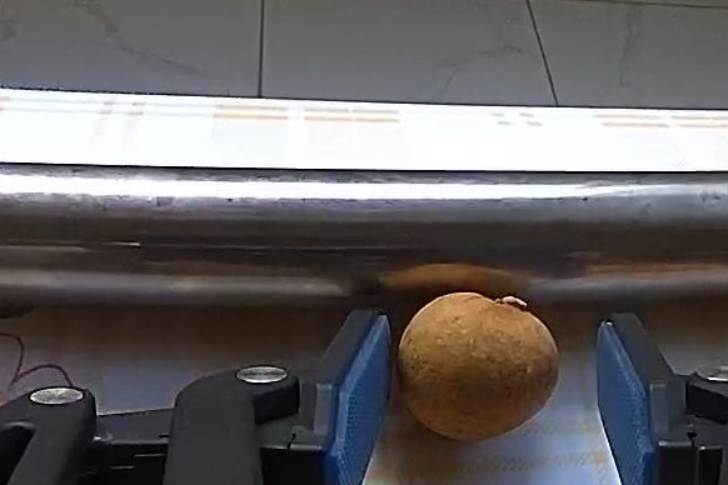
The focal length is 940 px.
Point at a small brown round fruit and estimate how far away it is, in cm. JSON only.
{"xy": [480, 364], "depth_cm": 15.8}
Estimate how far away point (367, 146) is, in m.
0.22
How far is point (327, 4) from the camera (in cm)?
100.6
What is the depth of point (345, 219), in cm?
17.2
